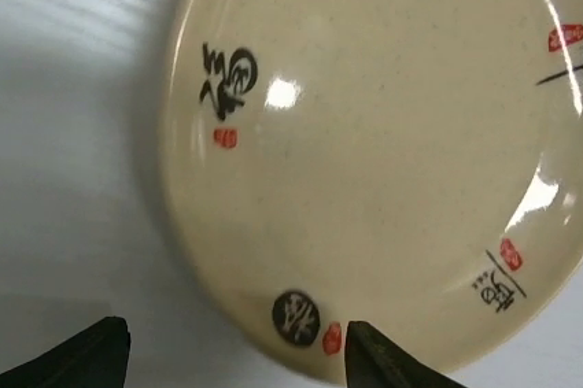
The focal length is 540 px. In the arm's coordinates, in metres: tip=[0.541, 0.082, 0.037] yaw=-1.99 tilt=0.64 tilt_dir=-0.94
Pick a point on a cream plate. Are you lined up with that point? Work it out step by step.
Cream plate: at (402, 115)
Where the gripper would land if it went straight down: (233, 331)
Error right in the picture ≈ 0.057 m
Error up in the picture ≈ 0.056 m
Picture right, in the arm's axes = (cos(yaw), sin(yaw)) = (cos(-1.99), sin(-1.99)) = (-0.407, -0.913)
Picture up, in the arm's axes = (-sin(yaw), cos(yaw)) = (0.913, -0.407)
Move = error right × picture right + error up × picture up = 0.057 × (-0.407, -0.913) + 0.056 × (0.913, -0.407) = (0.028, -0.075) m
Target = tip + move = (0.541, 0.082) + (0.028, -0.075) = (0.569, 0.007) m
Distance to move = √(0.028² + (-0.075)²) = 0.080 m
Lined up (within 0.02 m)? 0.080 ≥ 0.02, so no
